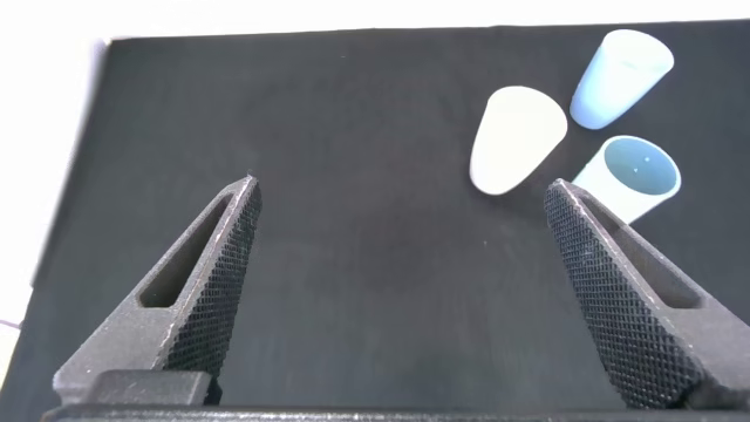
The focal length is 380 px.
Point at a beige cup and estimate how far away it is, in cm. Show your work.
Position in the image: (515, 138)
Opposite edges: (471, 178), (546, 95)
Span in pixels = √((546 − 471)² + (178 − 95)²) = 112 px
True span ≈ 11.2 cm
Depth = focal length × true span ÷ span in pixels = 380 × 11.2 ÷ 112 = 38.0 cm
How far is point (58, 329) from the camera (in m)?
0.337
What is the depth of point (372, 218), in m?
0.413
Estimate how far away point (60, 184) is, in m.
0.418
